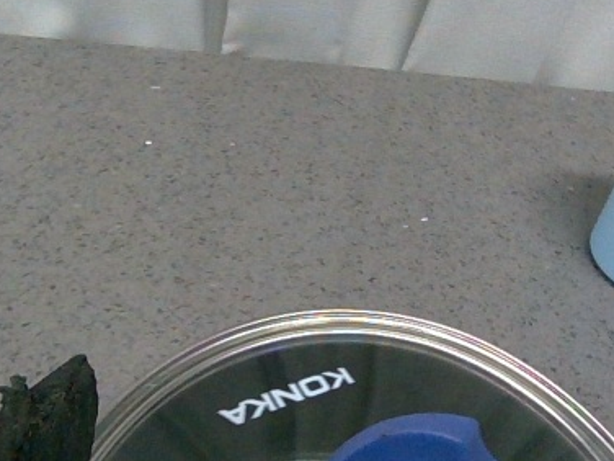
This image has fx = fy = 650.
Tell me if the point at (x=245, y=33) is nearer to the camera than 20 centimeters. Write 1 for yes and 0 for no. 0
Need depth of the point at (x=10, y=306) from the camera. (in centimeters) 27.6 centimeters.
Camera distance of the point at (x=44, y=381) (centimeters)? 8.9 centimeters.
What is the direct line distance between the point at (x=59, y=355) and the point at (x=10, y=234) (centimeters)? 7.3 centimeters.
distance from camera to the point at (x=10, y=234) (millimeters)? 302 millimeters.
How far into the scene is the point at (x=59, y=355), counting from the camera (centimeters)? 26.3 centimeters.
